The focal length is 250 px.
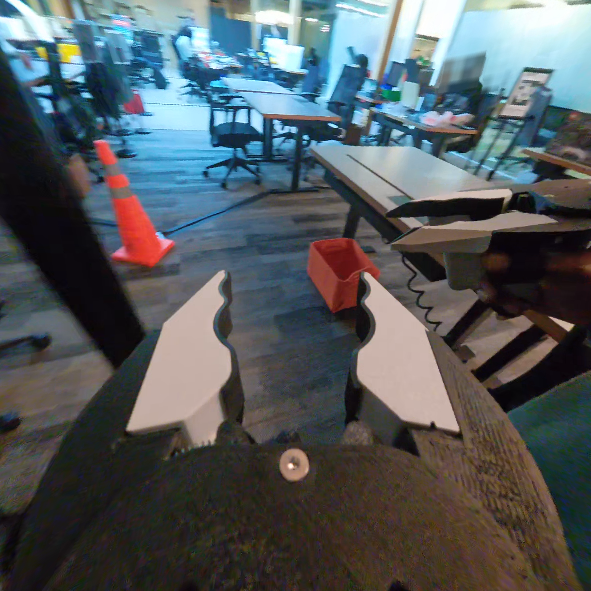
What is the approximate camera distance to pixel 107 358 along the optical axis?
0.902 feet

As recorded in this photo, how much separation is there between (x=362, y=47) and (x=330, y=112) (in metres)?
3.560

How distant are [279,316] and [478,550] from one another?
4.826 ft

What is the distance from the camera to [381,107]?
344.4 centimetres

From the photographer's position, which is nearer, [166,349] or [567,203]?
[166,349]

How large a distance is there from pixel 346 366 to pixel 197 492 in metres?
1.335

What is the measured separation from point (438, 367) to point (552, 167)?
9.554 feet

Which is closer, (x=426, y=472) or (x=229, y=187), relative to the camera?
(x=426, y=472)

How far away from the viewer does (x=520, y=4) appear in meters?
3.502

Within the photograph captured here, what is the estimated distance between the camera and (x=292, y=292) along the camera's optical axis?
5.454ft

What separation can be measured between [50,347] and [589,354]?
1.907 meters

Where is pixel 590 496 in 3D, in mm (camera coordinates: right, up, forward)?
(205, -139, 172)

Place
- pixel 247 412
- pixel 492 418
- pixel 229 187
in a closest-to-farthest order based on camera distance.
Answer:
pixel 492 418, pixel 247 412, pixel 229 187

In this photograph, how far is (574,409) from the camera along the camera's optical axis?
217 millimetres

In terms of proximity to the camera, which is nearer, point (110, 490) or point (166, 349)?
point (110, 490)

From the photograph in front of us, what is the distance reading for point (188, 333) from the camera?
0.289 ft

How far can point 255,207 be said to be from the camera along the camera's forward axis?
2458 millimetres

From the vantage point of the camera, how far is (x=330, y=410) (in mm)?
1132

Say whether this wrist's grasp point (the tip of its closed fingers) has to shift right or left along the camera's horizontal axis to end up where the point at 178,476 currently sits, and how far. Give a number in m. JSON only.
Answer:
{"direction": "left", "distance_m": 0.023}

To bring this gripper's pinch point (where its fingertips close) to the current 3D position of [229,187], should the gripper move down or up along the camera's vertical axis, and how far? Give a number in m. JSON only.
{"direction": "up", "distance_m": 1.172}

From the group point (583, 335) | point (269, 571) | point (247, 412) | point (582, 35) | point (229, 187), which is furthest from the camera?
point (582, 35)

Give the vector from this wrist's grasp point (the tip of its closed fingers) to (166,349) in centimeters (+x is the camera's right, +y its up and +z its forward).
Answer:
(-4.2, -3.2, -7.1)

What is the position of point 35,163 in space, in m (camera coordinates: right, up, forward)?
(-0.164, 0.083, 0.157)

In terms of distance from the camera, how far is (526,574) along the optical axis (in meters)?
0.039

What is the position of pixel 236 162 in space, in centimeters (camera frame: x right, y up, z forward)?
(-66.5, 149.0, 278.2)

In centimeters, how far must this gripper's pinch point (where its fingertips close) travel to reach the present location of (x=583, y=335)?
60.4

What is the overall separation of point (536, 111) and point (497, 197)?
2.411 meters
